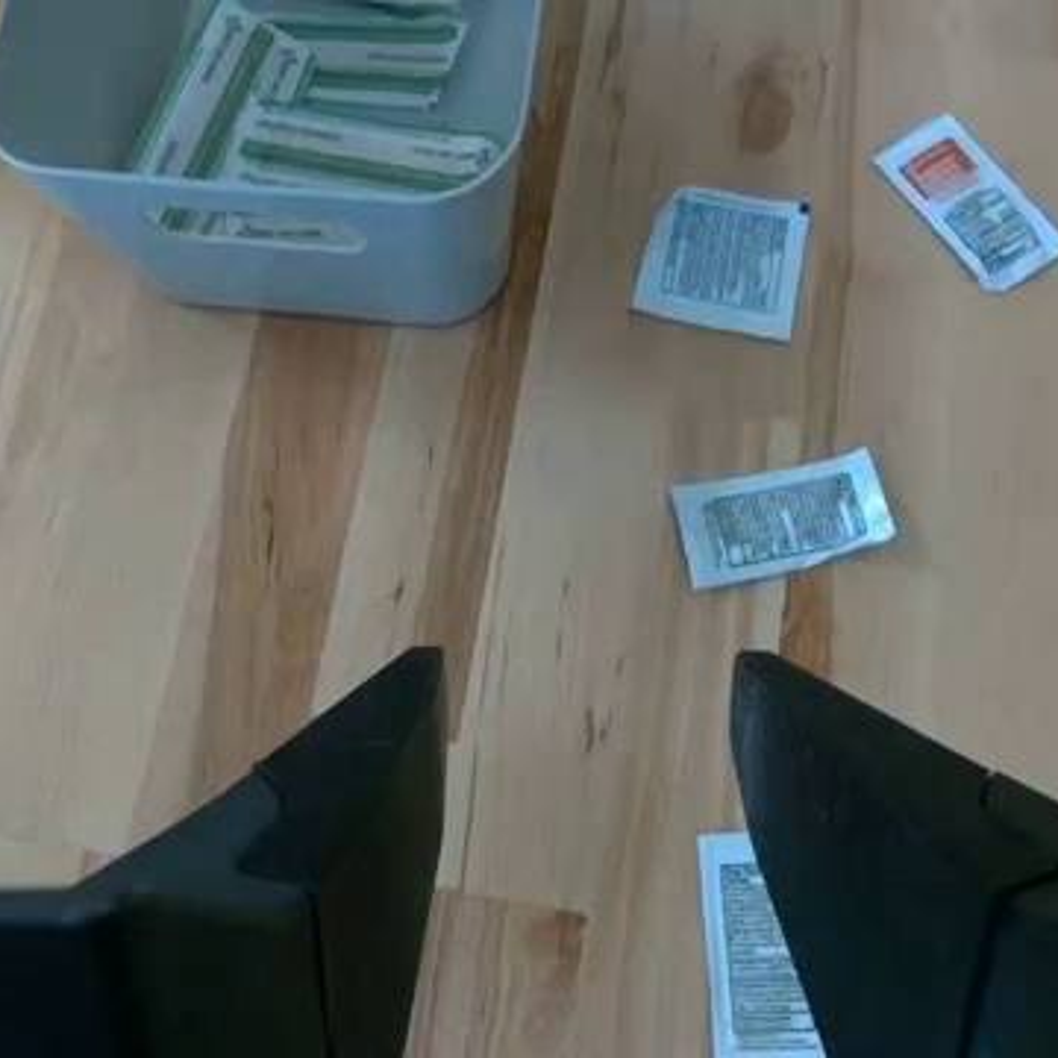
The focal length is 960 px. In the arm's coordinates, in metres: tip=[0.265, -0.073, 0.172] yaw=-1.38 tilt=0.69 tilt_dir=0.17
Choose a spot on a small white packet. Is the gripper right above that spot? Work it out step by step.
Small white packet: at (941, 171)
Where the gripper would land: (548, 800)
Gap right in the picture ≈ 0.133 m
Gap up in the picture ≈ 0.197 m
Picture right, in the arm's axes = (cos(yaw), sin(yaw)) = (cos(-1.38), sin(-1.38)) = (0.190, -0.982)
Picture up, in the arm's axes = (-sin(yaw), cos(yaw)) = (0.982, 0.190)
Move = gap right · picture right + gap up · picture up = 0.133 · (0.190, -0.982) + 0.197 · (0.982, 0.190) = (0.219, -0.093) m
New position = tip + move = (0.265, -0.073) + (0.219, -0.093) = (0.484, -0.166) m
Distance to move = √(0.219² + (-0.093)²) = 0.238 m
Lined up (within 0.02 m)? 0.238 ≥ 0.02, so no
